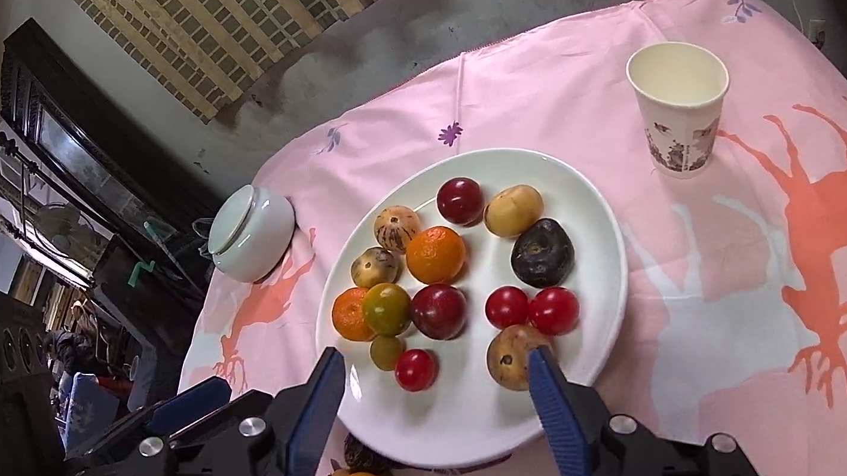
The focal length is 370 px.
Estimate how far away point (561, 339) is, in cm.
22.8
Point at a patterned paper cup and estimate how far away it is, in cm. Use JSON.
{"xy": [680, 82], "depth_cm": 20.1}
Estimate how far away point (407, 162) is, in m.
0.405
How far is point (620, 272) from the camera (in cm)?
20.3
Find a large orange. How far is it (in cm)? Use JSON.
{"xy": [437, 251], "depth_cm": 27.4}
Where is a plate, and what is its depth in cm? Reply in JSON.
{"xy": [467, 421], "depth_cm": 23.4}
